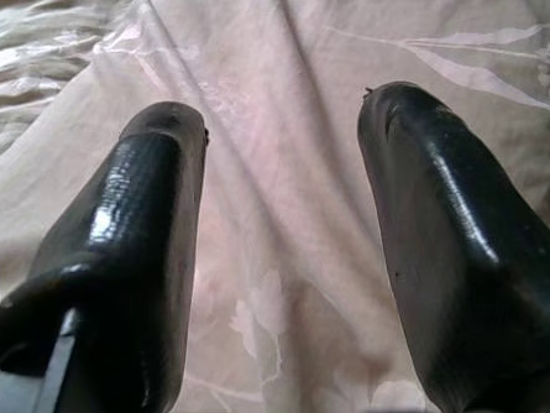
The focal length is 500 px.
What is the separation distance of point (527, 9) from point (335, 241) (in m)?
0.217

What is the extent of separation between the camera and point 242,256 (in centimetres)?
23.9

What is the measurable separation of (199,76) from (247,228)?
13.6 centimetres

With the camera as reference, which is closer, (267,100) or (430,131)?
(430,131)

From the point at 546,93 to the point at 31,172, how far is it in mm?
311

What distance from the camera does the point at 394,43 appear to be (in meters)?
0.327

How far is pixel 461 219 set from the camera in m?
0.061

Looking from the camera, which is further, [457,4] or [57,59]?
[57,59]

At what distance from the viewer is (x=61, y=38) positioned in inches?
21.27

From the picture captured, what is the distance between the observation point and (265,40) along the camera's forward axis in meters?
0.338

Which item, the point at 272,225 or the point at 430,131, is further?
the point at 272,225

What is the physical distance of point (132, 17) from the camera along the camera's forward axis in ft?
1.273

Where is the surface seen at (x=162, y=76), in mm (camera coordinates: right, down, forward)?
(-76, -88, 334)

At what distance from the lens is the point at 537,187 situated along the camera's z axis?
0.843 ft

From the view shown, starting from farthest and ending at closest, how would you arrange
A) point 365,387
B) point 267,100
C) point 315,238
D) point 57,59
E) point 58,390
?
point 57,59 > point 267,100 > point 315,238 > point 365,387 > point 58,390

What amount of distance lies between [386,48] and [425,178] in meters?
0.282

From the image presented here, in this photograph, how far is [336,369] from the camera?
0.206 m

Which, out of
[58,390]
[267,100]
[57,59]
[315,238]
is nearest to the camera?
[58,390]

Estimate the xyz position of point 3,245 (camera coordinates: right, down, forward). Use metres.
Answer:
(-0.146, 0.021, 0.269)

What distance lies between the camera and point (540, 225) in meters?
0.063

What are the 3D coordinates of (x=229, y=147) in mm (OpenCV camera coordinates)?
(-26, -34, 288)

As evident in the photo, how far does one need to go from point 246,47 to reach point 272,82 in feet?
0.148

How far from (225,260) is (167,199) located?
18.3 cm
